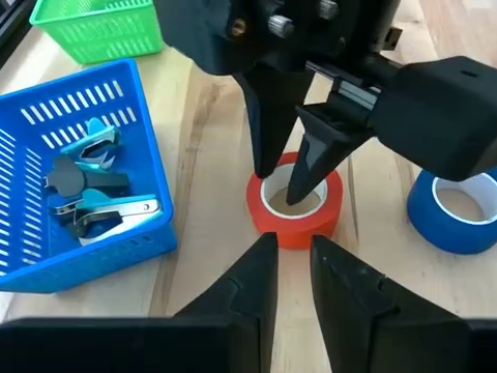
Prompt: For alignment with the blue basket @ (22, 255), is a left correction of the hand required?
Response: Yep.

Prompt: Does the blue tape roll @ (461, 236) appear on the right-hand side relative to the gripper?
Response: Yep.

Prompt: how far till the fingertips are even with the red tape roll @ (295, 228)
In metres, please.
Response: 0.086 metres ahead.

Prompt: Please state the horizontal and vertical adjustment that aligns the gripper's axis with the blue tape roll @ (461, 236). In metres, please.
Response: It's 0.107 metres right and 0.038 metres down in the gripper's frame.

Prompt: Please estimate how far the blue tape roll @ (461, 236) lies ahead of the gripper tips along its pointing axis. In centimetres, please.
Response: Approximately 7.9 centimetres.

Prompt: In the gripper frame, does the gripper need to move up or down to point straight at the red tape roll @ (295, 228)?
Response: For pointing at the red tape roll @ (295, 228), the required vertical shift in gripper coordinates is down.

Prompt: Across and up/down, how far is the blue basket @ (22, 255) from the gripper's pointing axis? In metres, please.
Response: To center the blue basket @ (22, 255) on the tool axis, the gripper moves 0.163 metres left and 0.056 metres down.

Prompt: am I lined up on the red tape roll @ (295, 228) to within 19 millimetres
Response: Nope.

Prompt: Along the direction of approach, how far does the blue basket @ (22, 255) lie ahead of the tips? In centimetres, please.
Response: The blue basket @ (22, 255) is 8.7 centimetres ahead.

